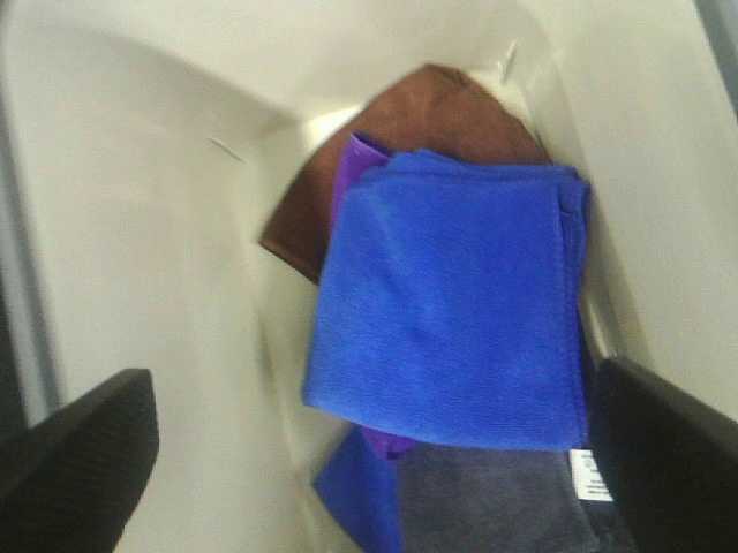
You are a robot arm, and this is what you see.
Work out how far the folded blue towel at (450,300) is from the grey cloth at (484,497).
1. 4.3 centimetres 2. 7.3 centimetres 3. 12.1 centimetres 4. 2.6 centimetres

3.

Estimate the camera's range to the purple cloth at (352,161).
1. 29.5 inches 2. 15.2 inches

2.

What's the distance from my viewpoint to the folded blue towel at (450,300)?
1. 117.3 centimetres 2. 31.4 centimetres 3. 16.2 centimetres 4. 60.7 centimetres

2.

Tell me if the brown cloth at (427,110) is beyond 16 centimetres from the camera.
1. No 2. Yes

2.

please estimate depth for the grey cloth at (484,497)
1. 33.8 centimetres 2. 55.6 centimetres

1.

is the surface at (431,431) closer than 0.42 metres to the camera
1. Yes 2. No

1.

